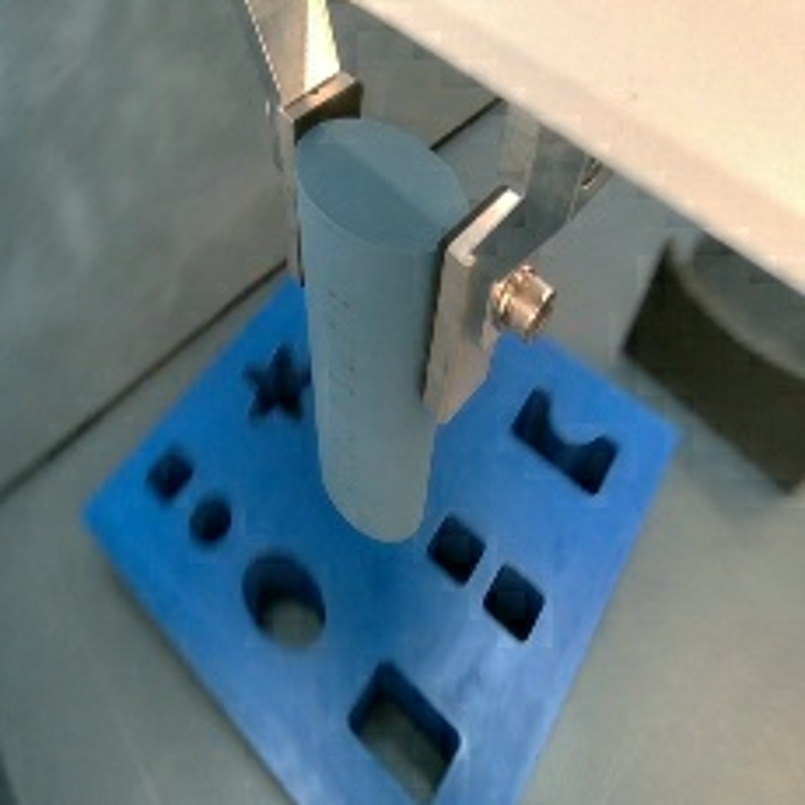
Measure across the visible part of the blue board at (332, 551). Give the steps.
Actual size: about 24.1 cm
Edges: (126, 459), (580, 663)
Apparent size = sqrt((580 - 126)^2 + (663 - 459)^2) = 498 px
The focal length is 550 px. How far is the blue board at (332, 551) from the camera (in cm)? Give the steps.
Depth = focal length * actual size / apparent size = 550 * 24.1 / 498 = 26.6 cm
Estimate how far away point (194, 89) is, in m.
0.384
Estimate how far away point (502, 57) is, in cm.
7.3
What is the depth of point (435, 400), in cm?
12.8
